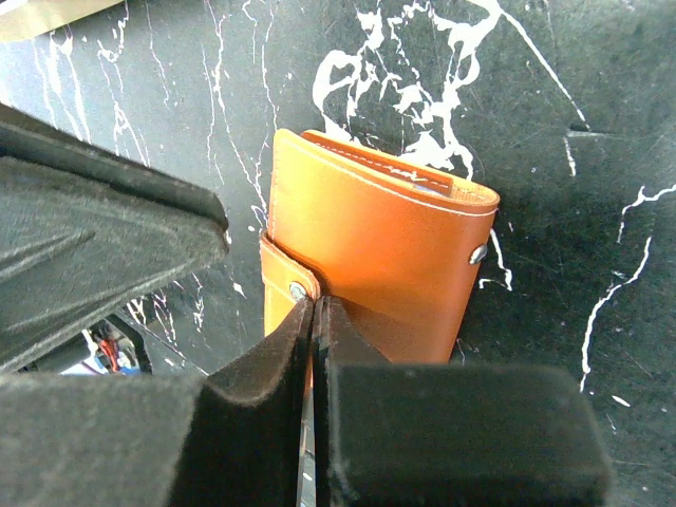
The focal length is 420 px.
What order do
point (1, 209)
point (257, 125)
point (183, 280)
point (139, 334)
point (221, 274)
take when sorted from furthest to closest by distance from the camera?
point (139, 334) → point (183, 280) → point (221, 274) → point (257, 125) → point (1, 209)

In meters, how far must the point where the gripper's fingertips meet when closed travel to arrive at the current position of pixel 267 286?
0.030

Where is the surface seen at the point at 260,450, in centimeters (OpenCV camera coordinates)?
(-1.0, 2.5, 5.5)

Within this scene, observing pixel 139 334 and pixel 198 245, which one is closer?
pixel 198 245

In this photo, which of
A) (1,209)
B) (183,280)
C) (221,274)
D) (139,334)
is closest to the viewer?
(1,209)

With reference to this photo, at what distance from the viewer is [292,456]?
0.085 metres

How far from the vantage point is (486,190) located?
113 millimetres

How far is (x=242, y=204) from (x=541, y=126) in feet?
0.416

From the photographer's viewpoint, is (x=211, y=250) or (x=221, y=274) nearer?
(x=211, y=250)

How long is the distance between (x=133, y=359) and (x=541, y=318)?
14.19 inches

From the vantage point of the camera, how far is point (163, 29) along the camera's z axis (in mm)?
172

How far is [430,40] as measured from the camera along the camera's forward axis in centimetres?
10.9

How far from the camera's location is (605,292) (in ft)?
0.352

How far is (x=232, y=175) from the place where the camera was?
183 mm

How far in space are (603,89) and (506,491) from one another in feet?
0.308

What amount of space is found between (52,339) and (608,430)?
0.407ft

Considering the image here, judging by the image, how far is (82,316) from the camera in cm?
11.2

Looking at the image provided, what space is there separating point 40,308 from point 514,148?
131 mm

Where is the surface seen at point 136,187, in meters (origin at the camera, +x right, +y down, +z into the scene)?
(-0.055, -0.019, 0.111)

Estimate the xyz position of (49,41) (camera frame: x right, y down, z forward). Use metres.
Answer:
(-0.167, -0.124, 0.237)

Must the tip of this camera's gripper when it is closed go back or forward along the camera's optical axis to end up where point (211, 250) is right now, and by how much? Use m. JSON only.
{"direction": "back", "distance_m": 0.031}

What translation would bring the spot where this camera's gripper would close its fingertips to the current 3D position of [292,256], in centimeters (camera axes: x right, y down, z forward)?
(-0.9, -1.7, 0.2)

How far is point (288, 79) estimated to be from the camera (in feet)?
0.467

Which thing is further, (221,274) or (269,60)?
(221,274)

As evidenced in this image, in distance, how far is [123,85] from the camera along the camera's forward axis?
8.18 inches

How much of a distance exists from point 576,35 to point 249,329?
193 millimetres

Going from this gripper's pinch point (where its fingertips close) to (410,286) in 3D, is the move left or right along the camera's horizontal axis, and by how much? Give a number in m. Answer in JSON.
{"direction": "right", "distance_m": 0.029}
